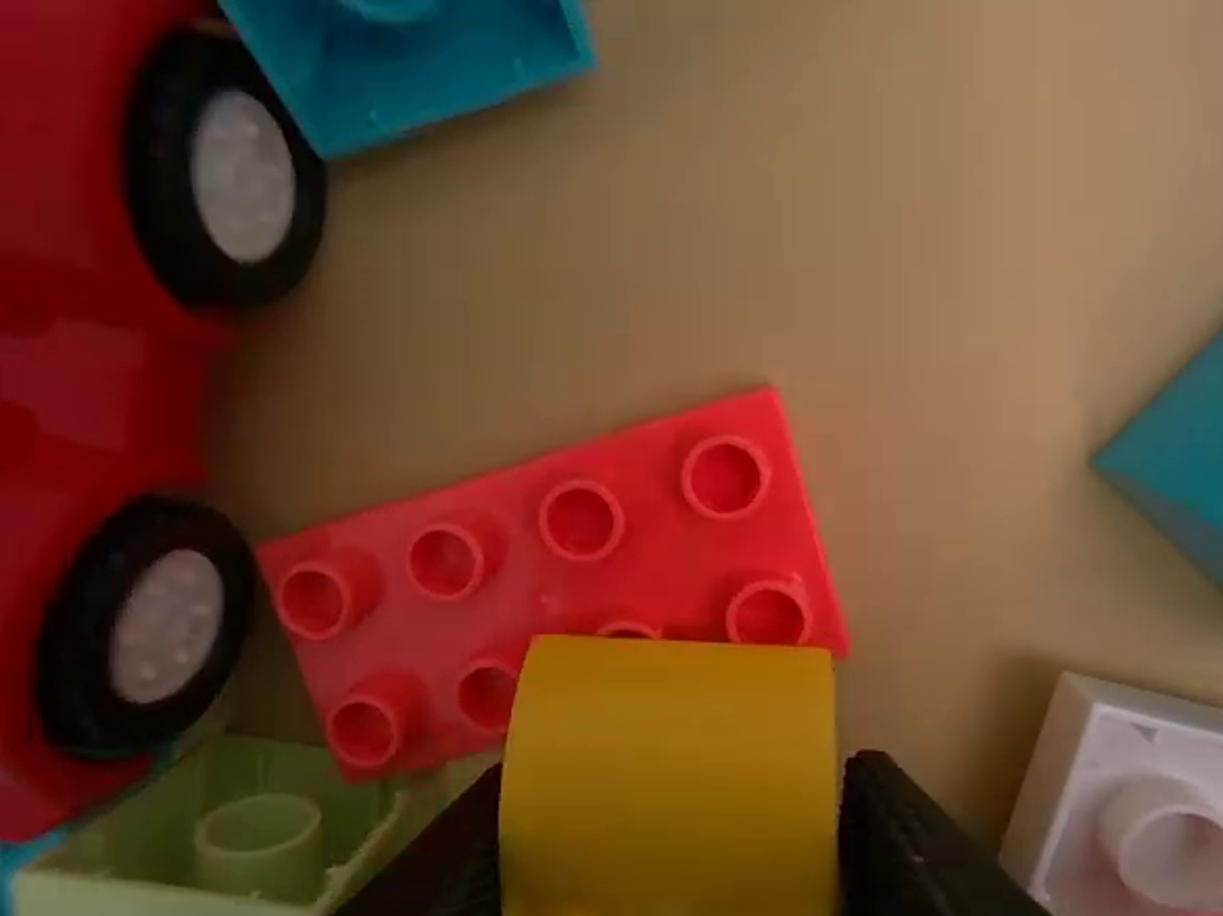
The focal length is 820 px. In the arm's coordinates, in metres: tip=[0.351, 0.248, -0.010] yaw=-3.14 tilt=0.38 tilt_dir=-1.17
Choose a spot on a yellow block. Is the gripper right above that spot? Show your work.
Yellow block: pixel (670, 783)
Spot straight below the gripper: (689, 804)
Offset right in the image ~ 0.001 m
Offset up in the image ~ 0.010 m
Image right, in the arm's axes = (cos(yaw), sin(yaw)) = (cos(-3.14), sin(-3.14)) = (-1.000, -0.002)
Image up, in the arm's axes = (-sin(yaw), cos(yaw)) = (0.002, -1.000)
Move = offset right * image right + offset up * image up = 0.001 * (-1.000, -0.002) + 0.010 * (0.002, -1.000) = (-0.001, -0.010) m
Goal = tip + move = (0.351, 0.248) + (-0.001, -0.010) = (0.350, 0.238) m
Distance to move = sqrt((-0.001)**2 + (-0.010)**2) = 0.010 m
Lined up (within 0.02 m)? 0.010 < 0.02, so yes
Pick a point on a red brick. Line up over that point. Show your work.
Red brick: pixel (579, 518)
Spot straight below the gripper: (689, 804)
Offset right in the image ~ -0.011 m
Offset up in the image ~ 0.034 m
Image right, in the arm's axes = (cos(yaw), sin(yaw)) = (cos(-3.14), sin(-3.14)) = (-1.000, -0.002)
Image up, in the arm's axes = (-sin(yaw), cos(yaw)) = (0.002, -1.000)
Move = offset right * image right + offset up * image up = -0.011 * (-1.000, -0.002) + 0.034 * (0.002, -1.000) = (0.011, -0.034) m
Goal = tip + move = (0.351, 0.248) + (0.011, -0.034) = (0.362, 0.214) m
Distance to move = sqrt(0.011**2 + (-0.034)**2) = 0.036 m
Already lined up (within 0.02 m)? 0.036 >= 0.02, so no
